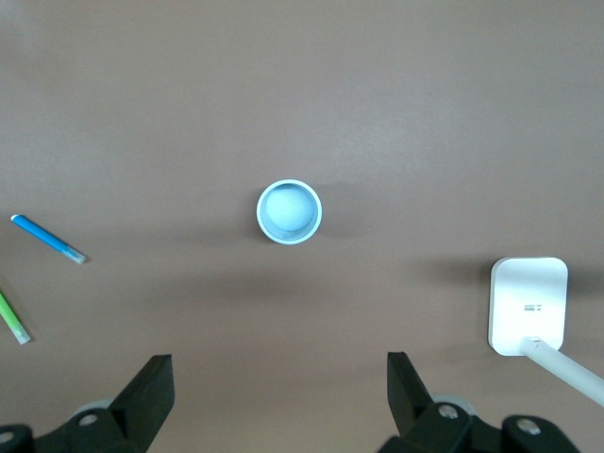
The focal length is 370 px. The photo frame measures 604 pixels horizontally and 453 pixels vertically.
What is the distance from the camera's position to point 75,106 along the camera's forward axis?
0.580 m

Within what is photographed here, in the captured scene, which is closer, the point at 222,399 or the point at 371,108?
the point at 371,108

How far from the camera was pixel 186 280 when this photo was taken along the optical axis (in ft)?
2.026

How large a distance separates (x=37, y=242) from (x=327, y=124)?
52.5 centimetres

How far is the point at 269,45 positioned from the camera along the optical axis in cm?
56.3

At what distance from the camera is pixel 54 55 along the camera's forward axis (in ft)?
1.868

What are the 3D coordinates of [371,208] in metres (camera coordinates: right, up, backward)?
(0.109, 0.032, -0.596)

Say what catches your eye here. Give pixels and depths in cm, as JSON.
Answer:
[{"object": "blue marker", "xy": [47, 239], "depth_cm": 59.9}, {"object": "upright blue cup", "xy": [289, 211], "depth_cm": 59.6}]

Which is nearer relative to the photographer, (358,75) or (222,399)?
(358,75)

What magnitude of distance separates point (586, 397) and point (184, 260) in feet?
2.424

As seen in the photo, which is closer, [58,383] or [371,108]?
[371,108]

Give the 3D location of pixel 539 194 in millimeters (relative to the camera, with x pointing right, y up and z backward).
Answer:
(382, 54, -589)

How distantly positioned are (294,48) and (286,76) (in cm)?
4.4

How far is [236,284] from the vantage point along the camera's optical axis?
24.29 inches

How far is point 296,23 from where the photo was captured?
0.557 m

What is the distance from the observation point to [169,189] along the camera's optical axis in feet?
1.957

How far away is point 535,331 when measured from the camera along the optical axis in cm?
60.0

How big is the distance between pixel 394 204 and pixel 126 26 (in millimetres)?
504
